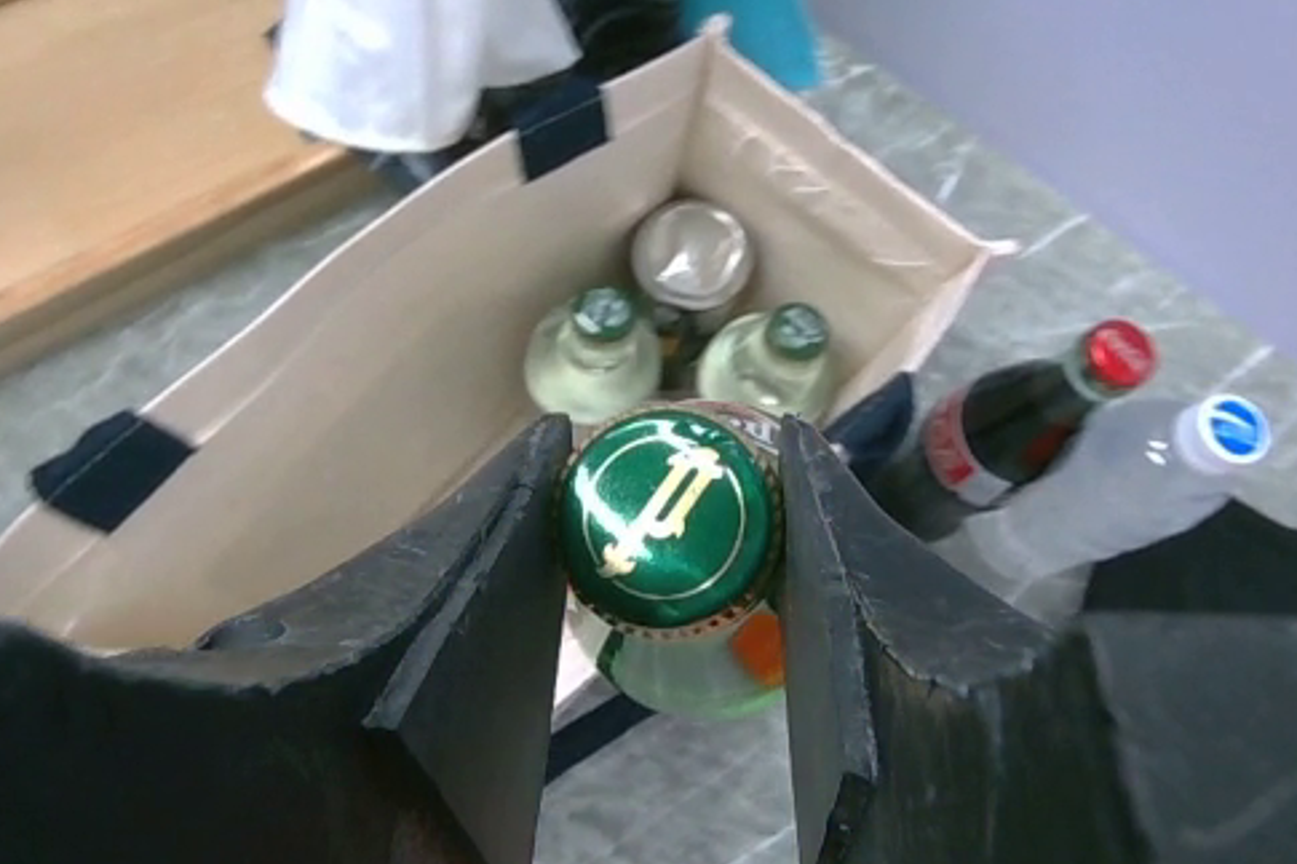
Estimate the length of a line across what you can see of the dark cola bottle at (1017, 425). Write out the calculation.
Real size ≈ 4.9 cm
Edges: (984, 375), (1046, 468)
Size in the image = √((1046 - 984)² + (468 - 375)²) = 112 px
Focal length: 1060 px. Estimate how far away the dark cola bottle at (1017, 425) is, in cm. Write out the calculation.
Depth = focal length · real size / size in the image = 1060 · 4.9 / 112 = 46.4 cm
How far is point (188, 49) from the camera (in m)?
0.646
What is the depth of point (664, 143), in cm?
44.8
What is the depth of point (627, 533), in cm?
9.9
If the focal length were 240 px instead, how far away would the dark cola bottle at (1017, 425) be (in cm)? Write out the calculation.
Depth = focal length · real size / size in the image = 240 · 4.9 / 112 = 10.5 cm
